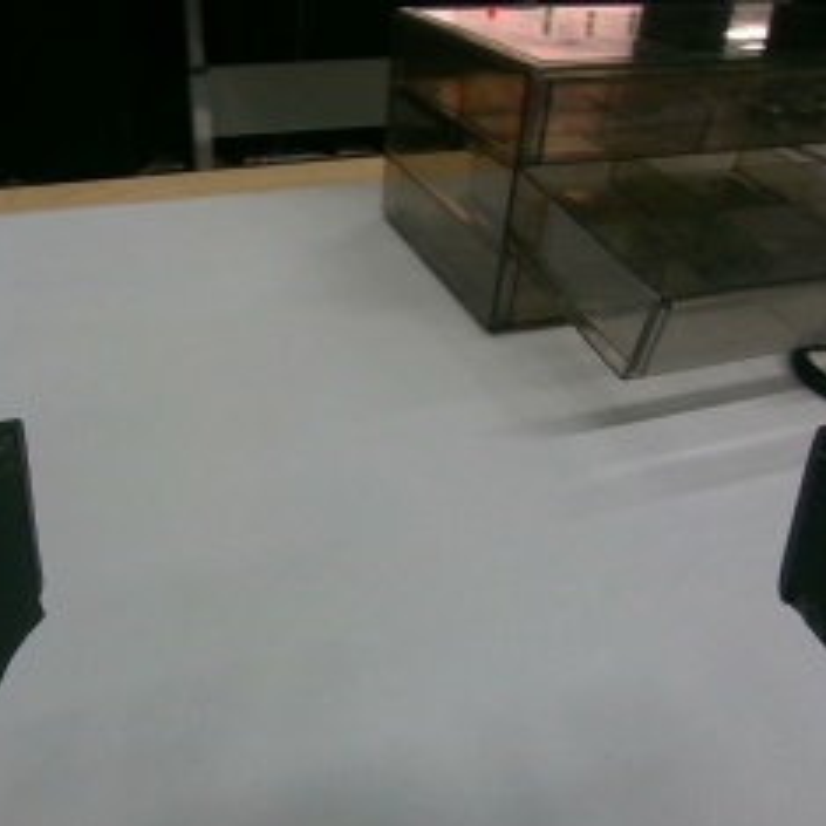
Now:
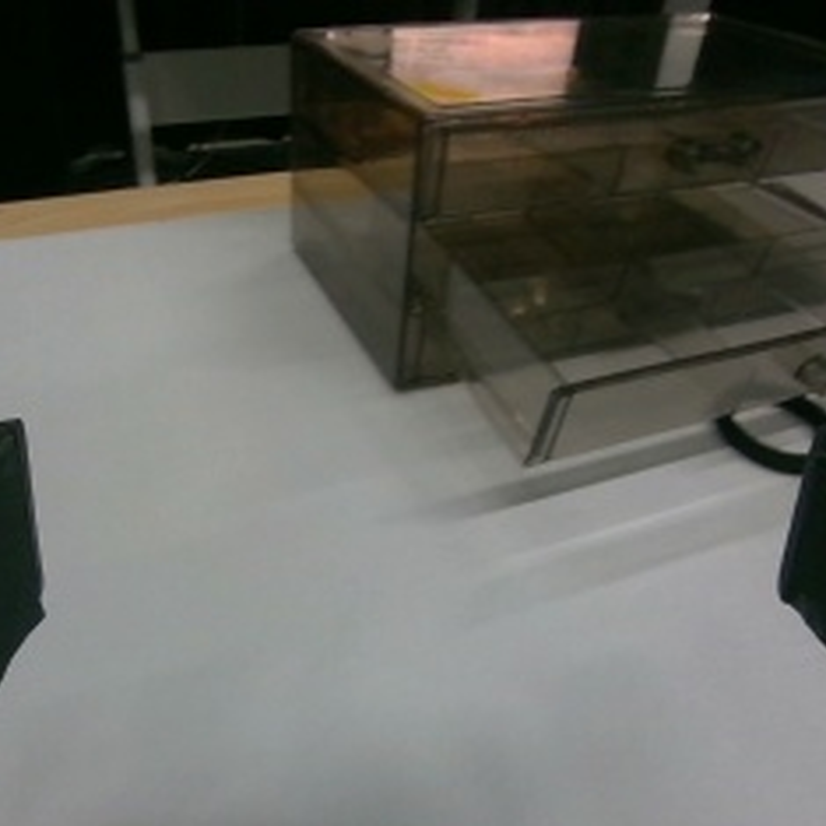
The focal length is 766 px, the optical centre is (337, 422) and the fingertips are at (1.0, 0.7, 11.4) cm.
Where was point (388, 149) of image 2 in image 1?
[487, 110]
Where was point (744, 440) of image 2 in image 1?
[822, 378]
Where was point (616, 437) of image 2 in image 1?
[708, 359]
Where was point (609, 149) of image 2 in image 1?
[697, 106]
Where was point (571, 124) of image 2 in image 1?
[664, 80]
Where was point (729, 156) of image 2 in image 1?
[811, 116]
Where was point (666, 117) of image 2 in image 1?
[750, 77]
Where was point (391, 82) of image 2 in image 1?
[496, 44]
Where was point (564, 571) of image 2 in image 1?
[656, 481]
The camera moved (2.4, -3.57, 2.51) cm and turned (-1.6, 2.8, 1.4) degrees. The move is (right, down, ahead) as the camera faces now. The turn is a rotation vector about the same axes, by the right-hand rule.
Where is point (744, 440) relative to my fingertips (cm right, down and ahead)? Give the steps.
Same point in image 1: (822, 378)
Lens distortion: small
Without the rotation = (822, 378) rotated by (1.6, -2.8, -1.4) degrees = (771, 347)
Disparity in y = 347 − 440 = -93 px
Pixels from centre = 347 − 422 = -75 px
Depth = (focal length × move down − pixels from centre × move ahead) / disparity = (766 × (-3.57) − (-75) × 2.51) / (-93) = (-2734.62 − (-188.25)) / (-93) = -2546.37 / (-93) = 27.4 cm
Right of the camera = (x − centre x) × depth / focal length = (744 − 337) × 27.4 / 766 = 14.6 cm
Down from the camera = (y − centre y) × depth / focal length = (440 − 422) × 27.4 / 766 = 0.6 cm
From the fingertips = (right, down, depth) − fingertips = (14.6, 0.6, 27.4) − (1.0, 0.7, 11.4) = (13.6, -0.1, 16.0) cm
Would the fingertips close on that exact spot? no
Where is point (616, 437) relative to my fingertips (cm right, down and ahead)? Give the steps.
Same point in image 1: (708, 359)
Lens distortion: small
Without the rotation = (708, 359) rotated by (1.6, -2.8, -1.4) degrees = (662, 331)
Disparity in y = 331 − 437 = -106 px
Pixels from centre = 331 − 422 = -91 px
Depth = (focal length × move down − pixels from centre × move ahead) / disparity = (766 × (-3.57) − (-91) × 2.51) / (-106) = (-2734.62 − (-228.41)) / (-106) = -2506.21 / (-106) = 23.6 cm
Right of the camera = (x − centre x) × depth / focal length = (616 − 337) × 23.6 / 766 = 8.6 cm
Down from the camera = (y − centre y) × depth / focal length = (437 − 422) × 23.6 / 766 = 0.5 cm
From the fingertips = (right, down, depth) − fingertips = (8.6, 0.5, 23.6) − (1.0, 0.7, 11.4) = (7.6, -0.2, 12.2) cm
Would the fingertips close on that exact spot? no
